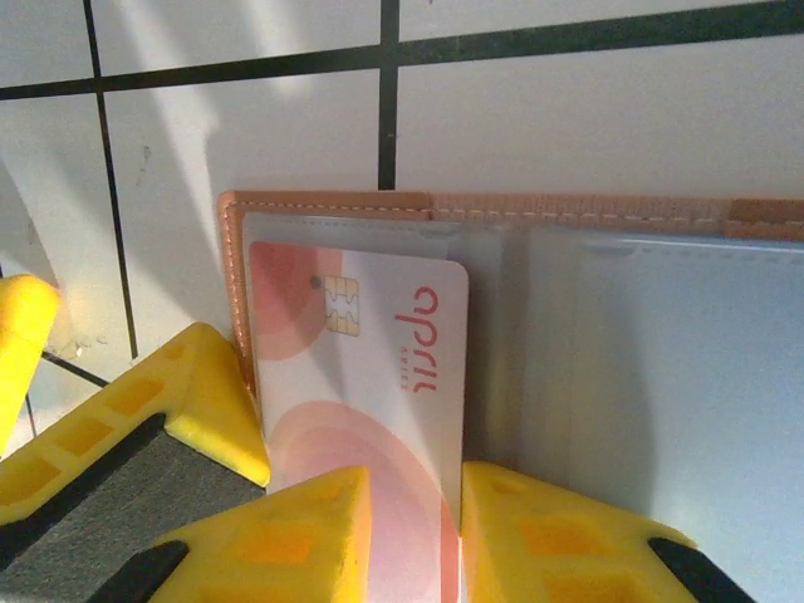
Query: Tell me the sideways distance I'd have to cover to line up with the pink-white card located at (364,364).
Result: Left by 0.9 cm.
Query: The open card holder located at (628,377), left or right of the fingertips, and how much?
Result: Right by 3.0 cm.
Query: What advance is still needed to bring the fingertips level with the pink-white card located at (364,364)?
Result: 1.3 cm.
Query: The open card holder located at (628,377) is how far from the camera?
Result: 7.0 cm.
